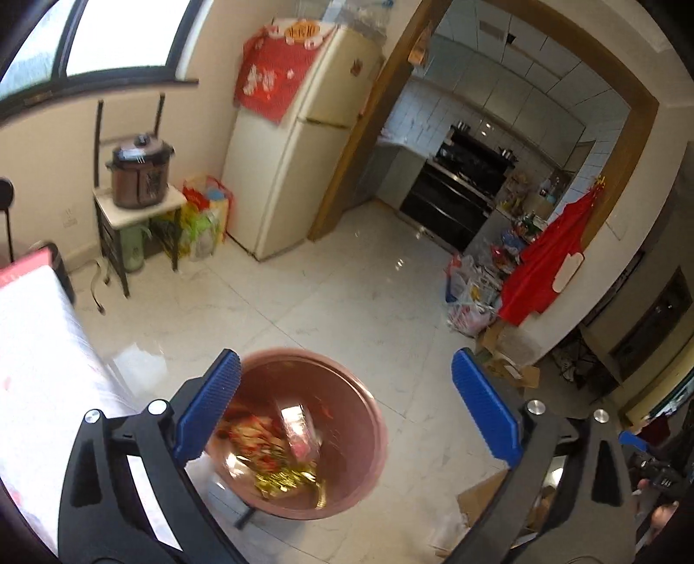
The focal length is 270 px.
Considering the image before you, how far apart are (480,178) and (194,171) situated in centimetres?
292.3

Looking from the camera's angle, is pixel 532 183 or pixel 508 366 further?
pixel 532 183

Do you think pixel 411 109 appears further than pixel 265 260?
Yes

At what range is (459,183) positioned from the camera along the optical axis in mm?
2554

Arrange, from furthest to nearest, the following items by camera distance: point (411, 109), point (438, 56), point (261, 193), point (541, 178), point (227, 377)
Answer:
point (411, 109) > point (541, 178) > point (438, 56) > point (261, 193) > point (227, 377)

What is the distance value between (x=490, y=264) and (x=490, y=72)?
7.207ft

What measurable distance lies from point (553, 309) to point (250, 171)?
199.2 centimetres

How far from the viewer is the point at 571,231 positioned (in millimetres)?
1144

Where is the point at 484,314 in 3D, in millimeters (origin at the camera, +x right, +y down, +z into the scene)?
(965, 254, 1702)

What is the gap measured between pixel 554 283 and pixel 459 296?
0.779 m

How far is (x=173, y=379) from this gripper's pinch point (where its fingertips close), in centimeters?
103.7

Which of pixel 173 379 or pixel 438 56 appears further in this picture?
pixel 438 56

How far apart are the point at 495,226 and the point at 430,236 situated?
2.541ft

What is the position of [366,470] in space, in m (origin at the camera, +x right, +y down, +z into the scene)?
(0.027, 0.279, 0.318)

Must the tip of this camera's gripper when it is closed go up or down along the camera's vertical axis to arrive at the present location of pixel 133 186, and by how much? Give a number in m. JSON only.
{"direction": "up", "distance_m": 0.377}

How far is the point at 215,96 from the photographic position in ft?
3.524

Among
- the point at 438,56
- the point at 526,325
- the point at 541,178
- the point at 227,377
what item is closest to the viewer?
the point at 227,377

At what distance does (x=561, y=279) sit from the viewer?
48.91 inches

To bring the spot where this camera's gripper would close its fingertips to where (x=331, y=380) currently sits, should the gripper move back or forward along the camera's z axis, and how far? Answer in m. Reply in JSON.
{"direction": "forward", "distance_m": 0.273}

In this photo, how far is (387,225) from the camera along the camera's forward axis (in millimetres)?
2733

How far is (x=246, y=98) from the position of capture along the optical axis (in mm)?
1076

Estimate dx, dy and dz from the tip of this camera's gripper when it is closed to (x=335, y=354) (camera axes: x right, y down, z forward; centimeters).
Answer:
(-6.1, 33.5, 114.8)

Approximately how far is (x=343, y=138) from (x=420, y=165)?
1554 mm

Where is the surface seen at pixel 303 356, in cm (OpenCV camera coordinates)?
(-6.7, 11.9, 39.3)

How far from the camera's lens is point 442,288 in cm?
222.0

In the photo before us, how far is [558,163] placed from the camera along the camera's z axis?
6.897ft

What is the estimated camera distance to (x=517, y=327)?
1.494 meters
